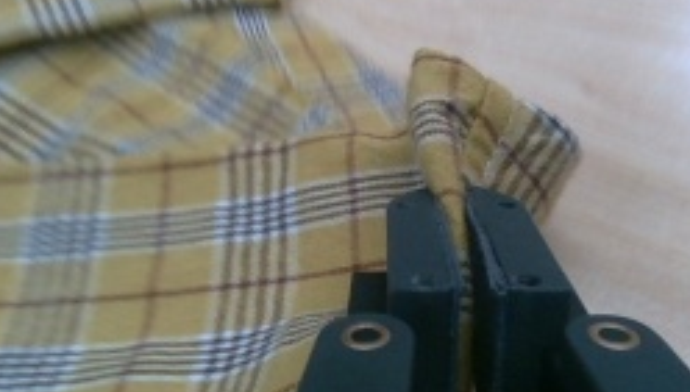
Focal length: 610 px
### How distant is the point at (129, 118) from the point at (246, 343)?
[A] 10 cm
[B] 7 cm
[A] 10 cm

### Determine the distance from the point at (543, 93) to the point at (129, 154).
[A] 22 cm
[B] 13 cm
[B] 13 cm

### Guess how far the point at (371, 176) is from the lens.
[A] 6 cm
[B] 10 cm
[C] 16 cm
[C] 16 cm

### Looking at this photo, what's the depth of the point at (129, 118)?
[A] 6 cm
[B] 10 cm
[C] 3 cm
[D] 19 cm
[D] 19 cm

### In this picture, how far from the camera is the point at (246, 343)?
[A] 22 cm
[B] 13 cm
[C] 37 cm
[B] 13 cm

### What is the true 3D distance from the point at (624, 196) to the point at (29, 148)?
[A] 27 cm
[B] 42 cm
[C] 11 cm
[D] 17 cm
[D] 17 cm

